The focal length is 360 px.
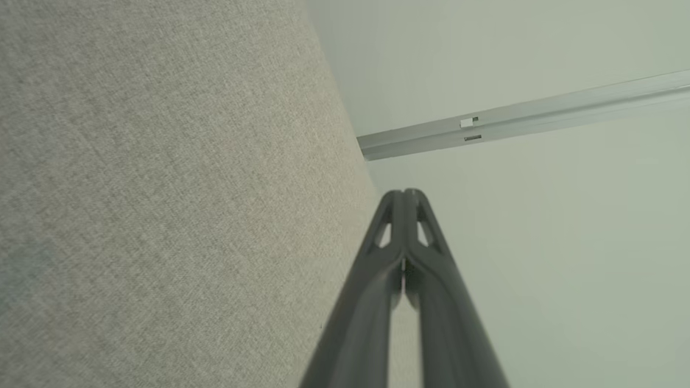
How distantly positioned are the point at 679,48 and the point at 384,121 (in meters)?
0.511

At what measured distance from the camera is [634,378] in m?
0.924

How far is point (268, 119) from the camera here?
10.48 inches

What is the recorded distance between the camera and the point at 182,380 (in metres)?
0.179

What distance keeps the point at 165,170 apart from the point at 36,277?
6.7 centimetres

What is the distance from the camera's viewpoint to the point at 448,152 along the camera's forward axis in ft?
2.378

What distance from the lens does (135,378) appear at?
162 mm

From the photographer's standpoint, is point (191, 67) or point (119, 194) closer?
point (119, 194)

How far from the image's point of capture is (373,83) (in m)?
0.681

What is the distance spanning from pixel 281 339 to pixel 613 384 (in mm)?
1181

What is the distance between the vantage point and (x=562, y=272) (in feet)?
2.648

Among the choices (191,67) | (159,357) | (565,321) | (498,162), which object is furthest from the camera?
(565,321)

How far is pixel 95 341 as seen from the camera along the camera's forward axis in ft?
0.493

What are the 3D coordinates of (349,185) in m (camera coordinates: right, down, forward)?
(0.005, -0.009, 0.386)

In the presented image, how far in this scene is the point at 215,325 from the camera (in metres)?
0.200

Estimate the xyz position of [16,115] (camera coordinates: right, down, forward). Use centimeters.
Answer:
(-11.5, -2.7, 13.5)

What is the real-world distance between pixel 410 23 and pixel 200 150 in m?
0.505

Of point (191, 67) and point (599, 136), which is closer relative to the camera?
point (191, 67)

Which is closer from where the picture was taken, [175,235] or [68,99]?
[68,99]

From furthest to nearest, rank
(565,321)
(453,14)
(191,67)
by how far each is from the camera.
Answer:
(565,321)
(453,14)
(191,67)

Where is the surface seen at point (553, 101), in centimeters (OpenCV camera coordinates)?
(36.9, -16.5, 59.8)

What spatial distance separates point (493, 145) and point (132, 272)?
25.83 inches

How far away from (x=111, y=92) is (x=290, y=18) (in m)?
0.201
